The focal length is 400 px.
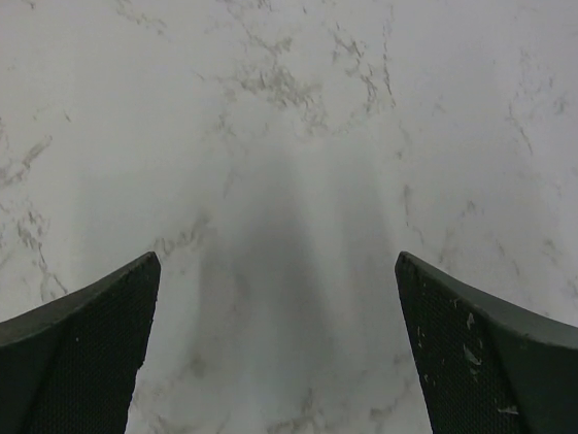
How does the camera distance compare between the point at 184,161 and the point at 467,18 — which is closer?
the point at 184,161

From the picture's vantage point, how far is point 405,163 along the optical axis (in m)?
0.201

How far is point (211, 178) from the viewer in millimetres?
196

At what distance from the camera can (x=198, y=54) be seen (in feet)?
0.706

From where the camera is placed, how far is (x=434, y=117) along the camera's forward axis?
0.208 metres

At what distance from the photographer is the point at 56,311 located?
9.3cm

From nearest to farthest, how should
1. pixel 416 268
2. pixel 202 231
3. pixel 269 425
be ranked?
pixel 416 268
pixel 269 425
pixel 202 231

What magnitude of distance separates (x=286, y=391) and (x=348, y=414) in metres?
0.027

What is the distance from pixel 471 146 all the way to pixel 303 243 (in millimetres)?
100

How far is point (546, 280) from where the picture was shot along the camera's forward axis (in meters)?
0.187

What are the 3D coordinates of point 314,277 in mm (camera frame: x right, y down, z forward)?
(12, 27, 184)

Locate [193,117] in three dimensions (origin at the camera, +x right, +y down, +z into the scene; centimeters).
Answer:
(-4.9, -5.1, 20.5)

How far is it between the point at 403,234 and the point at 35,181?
17.9cm

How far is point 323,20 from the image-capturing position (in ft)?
0.734

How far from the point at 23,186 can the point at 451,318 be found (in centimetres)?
19.7

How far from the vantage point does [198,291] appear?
0.593 ft

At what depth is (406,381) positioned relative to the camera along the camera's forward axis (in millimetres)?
173

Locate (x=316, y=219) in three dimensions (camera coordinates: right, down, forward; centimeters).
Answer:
(1.3, 0.1, 19.2)

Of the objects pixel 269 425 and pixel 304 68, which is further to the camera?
pixel 304 68

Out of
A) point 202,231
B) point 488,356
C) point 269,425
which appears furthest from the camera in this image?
point 202,231

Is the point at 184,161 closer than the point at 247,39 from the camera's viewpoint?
Yes

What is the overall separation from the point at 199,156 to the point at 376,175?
0.088 m

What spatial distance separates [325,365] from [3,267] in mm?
152
